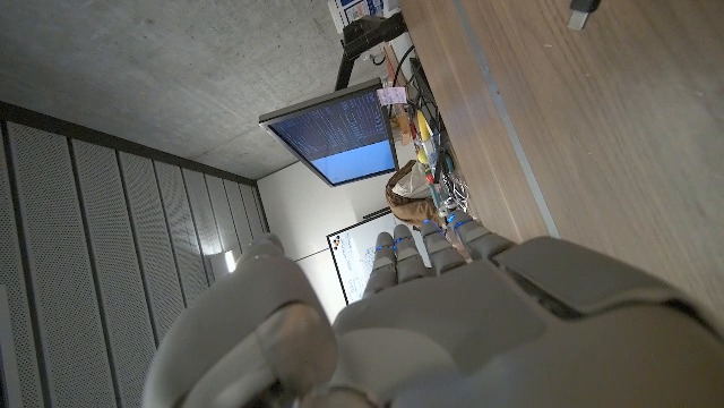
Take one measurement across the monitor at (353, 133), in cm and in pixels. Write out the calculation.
Real span ≈ 36.9 cm
Opposite edges: (292, 152), (389, 123)
Span in pixels = sqrt((389 - 292)^2 + (152 - 123)^2) = 101 px
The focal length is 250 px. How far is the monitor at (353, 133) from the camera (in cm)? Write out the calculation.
Distance from the camera = focal length * real span / span in pixels = 250 * 36.9 / 101 = 91.3 cm
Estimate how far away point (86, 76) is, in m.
1.072
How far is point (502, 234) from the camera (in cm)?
43.7
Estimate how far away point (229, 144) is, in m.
1.896
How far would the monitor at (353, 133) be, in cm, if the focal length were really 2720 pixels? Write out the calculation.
Distance from the camera = focal length * real span / span in pixels = 2720 * 36.9 / 101 = 993.7 cm
